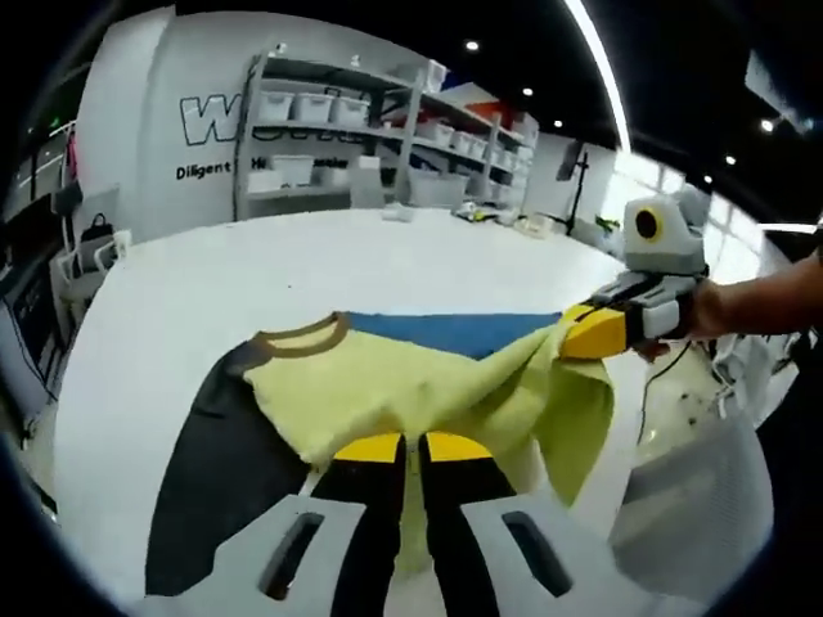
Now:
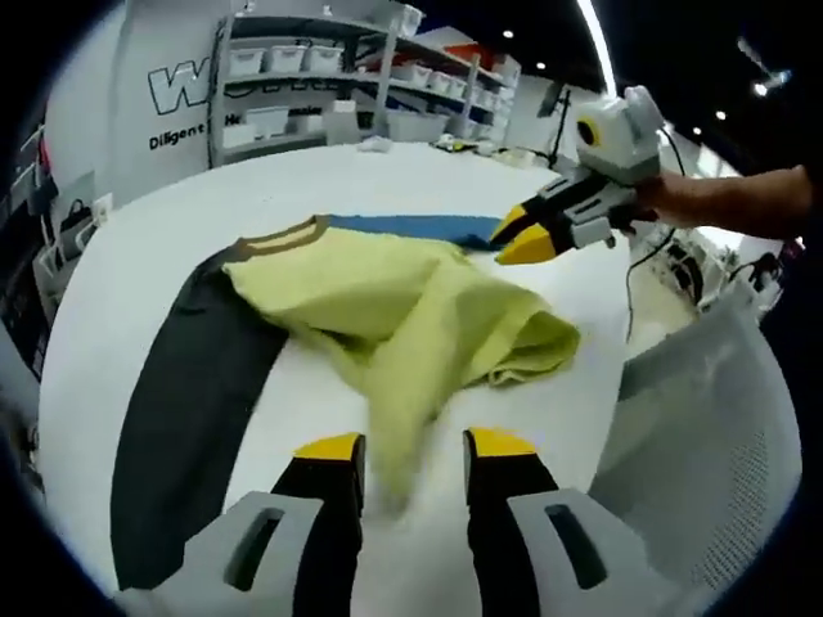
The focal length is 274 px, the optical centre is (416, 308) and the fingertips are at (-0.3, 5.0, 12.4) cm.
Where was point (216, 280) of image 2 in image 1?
[237, 382]
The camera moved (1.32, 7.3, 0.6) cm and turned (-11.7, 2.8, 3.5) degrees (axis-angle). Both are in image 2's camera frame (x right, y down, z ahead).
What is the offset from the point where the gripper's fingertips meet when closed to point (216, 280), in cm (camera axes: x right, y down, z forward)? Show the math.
Same point in image 1: (237, 382)
Lens distortion: too large to triangulate
Depth ~ 23.9 cm
Right of the camera ~ -21.8 cm
Down from the camera ~ -3.0 cm
Offset = (right, down, depth) - fingertips = (-21.8, -3.0, 23.9) - (-0.3, 5.0, 12.4) = (-21.5, -8.0, 11.5) cm
If I closed now, would that point be between the fingertips? no
